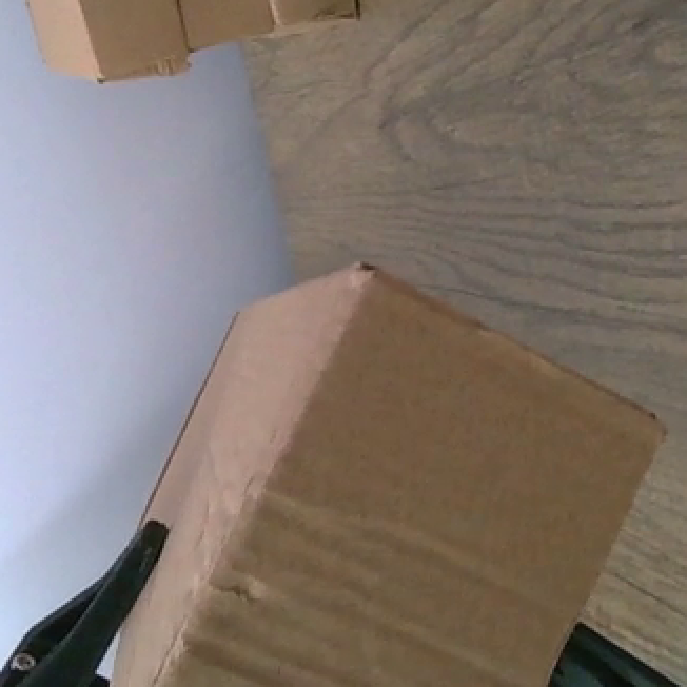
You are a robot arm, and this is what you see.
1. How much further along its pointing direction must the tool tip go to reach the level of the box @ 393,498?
21 millimeters.
